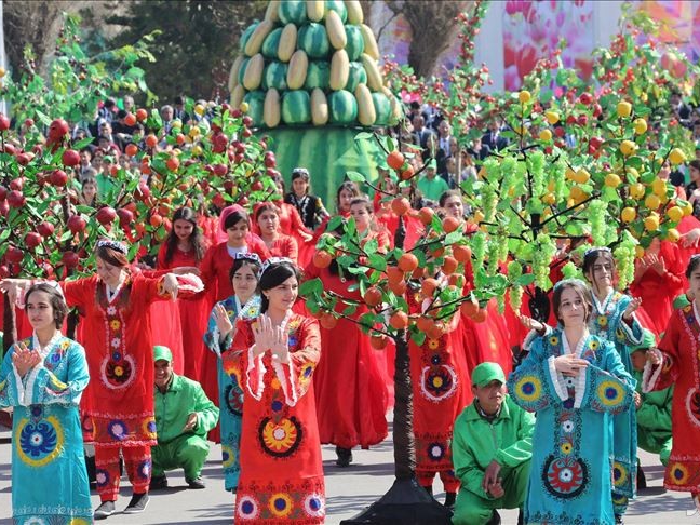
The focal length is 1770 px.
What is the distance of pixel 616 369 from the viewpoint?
7.07m

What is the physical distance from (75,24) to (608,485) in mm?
10993

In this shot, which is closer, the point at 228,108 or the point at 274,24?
the point at 228,108

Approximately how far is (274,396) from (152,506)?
1966mm

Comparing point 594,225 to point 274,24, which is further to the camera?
point 274,24

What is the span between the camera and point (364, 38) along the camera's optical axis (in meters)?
16.5

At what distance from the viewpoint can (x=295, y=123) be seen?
1617 centimetres

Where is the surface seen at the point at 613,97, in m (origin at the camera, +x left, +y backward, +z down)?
(-1.90, -12.80, -1.19)

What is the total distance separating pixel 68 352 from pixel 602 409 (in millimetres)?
2187

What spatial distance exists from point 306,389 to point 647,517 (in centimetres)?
205

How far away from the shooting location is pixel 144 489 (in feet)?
28.5

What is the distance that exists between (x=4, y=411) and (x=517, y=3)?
25.1 meters

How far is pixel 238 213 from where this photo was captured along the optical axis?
32.1 ft

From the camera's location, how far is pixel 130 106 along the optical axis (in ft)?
38.4

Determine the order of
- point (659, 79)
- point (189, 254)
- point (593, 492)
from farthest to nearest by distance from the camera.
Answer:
point (659, 79) → point (189, 254) → point (593, 492)

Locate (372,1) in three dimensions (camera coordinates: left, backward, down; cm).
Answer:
(-45, -3559, -525)

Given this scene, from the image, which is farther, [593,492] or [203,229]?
[203,229]

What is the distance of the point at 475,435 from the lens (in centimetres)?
801

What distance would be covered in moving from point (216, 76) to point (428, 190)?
13.3 metres

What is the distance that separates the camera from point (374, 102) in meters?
16.4

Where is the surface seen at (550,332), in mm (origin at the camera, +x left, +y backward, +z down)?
(-820, -7246, 285)

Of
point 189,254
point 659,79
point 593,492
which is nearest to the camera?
point 593,492

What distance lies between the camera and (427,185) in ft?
53.6
